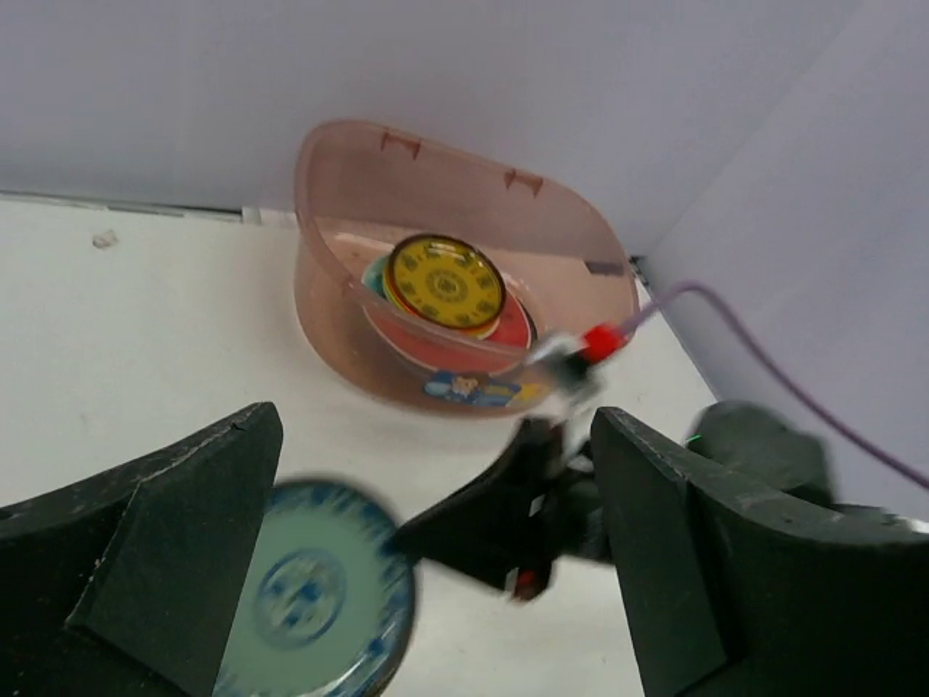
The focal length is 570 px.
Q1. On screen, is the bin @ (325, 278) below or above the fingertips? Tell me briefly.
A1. In the image, the bin @ (325, 278) is above the fingertips.

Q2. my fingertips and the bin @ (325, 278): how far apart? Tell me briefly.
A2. Straight-line range from the fingertips to the bin @ (325, 278): 0.410 m.

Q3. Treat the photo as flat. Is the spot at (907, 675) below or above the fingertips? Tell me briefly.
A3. In the photo, the spot at (907, 675) is below the fingertips.

